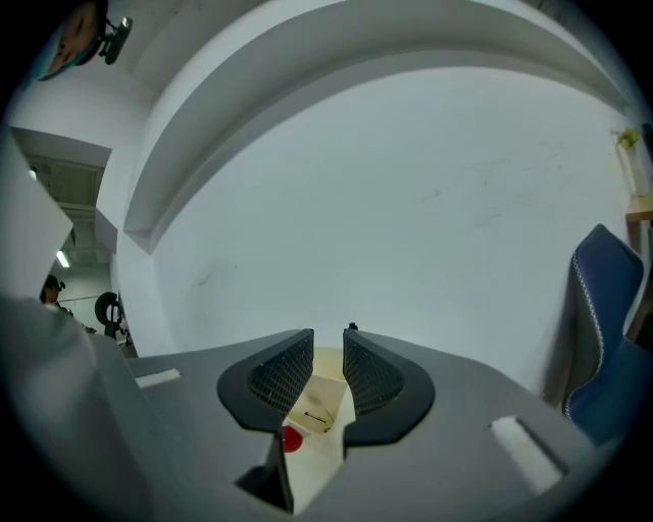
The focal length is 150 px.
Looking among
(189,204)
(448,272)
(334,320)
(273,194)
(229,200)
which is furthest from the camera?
(189,204)

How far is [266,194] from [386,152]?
0.860 feet

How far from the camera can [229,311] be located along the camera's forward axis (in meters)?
0.360

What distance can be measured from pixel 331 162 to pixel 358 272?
21.8 cm

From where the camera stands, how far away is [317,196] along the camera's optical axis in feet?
0.931

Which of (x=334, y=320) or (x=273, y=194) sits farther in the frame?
(x=273, y=194)

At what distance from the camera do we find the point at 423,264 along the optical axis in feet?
0.758

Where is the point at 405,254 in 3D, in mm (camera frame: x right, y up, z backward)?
(129, 4, -240)

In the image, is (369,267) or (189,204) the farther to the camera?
(189,204)

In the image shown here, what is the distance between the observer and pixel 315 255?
0.286 metres

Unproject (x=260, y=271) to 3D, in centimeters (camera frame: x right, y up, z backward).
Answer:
(-14.9, -3.4, -32.6)

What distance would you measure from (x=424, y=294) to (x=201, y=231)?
0.600 meters

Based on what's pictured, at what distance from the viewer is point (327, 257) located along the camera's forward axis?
0.280 metres

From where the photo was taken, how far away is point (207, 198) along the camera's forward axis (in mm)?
391

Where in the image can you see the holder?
(324, 368)

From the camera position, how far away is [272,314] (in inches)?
12.46

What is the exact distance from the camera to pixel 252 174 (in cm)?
33.3

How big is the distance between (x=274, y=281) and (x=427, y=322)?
0.303 meters
